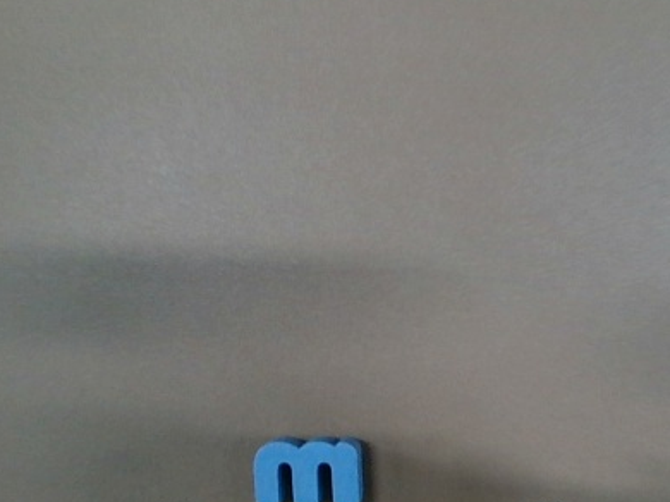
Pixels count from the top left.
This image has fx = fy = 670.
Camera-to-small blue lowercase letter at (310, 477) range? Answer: ~0.222 m
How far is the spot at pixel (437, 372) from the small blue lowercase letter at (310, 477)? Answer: ~0.055 m
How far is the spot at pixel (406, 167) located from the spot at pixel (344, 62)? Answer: ~0.041 m
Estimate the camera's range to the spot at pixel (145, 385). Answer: ~0.243 m
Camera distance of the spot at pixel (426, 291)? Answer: ~0.221 m
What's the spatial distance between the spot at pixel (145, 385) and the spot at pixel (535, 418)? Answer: ~0.137 m
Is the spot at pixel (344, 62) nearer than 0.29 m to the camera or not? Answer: Yes
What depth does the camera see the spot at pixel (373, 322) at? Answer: ~0.225 m
